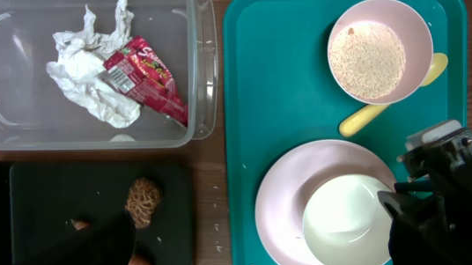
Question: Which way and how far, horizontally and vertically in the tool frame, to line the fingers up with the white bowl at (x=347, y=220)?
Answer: The gripper should go 0.111 meters right and 0.209 meters down.

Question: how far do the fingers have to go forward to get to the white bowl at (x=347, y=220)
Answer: 0.212 meters forward.

